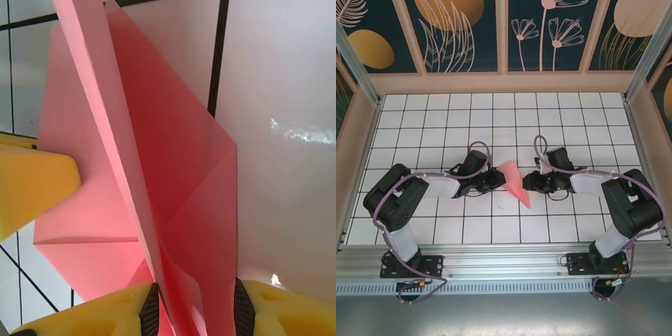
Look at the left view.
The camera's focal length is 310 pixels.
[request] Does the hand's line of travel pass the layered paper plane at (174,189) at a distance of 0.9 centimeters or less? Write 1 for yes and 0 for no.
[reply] 0
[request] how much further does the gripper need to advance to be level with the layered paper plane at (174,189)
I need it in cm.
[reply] 3.6 centimeters
